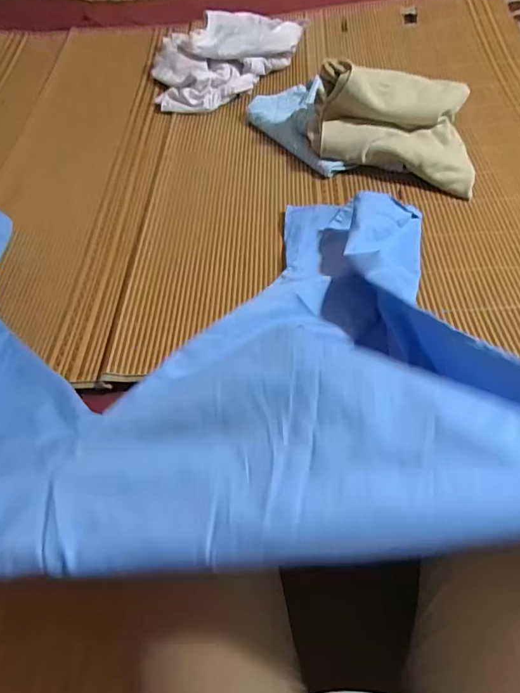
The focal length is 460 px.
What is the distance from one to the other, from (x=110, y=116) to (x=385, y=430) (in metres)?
0.808

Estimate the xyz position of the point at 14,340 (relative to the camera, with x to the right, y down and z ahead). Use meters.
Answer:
(-0.298, -0.008, 0.561)

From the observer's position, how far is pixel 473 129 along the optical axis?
78.3cm

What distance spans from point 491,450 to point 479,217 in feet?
1.429

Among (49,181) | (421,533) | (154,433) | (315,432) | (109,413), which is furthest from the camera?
(49,181)

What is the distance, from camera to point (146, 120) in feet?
2.772

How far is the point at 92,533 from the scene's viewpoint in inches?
13.30

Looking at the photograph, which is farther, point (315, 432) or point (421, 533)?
point (315, 432)

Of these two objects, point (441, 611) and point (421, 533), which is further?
point (441, 611)

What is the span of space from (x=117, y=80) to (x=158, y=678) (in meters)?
1.001

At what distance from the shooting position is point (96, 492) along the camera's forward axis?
1.176 feet

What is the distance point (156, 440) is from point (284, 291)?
24.1 cm

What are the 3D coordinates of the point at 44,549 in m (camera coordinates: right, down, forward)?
(-0.155, 0.146, 0.331)

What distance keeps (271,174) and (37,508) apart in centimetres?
58.6

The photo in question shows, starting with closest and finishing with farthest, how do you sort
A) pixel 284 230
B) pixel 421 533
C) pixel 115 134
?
pixel 421 533, pixel 284 230, pixel 115 134

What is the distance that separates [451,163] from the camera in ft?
2.172

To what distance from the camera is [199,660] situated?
0.413m

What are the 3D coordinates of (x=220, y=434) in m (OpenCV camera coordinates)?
(-0.032, 0.071, 0.372)

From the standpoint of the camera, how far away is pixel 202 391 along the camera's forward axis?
396 millimetres

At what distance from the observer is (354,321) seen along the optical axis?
0.528m

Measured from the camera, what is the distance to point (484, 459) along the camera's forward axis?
32.9 cm

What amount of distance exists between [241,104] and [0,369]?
632 millimetres
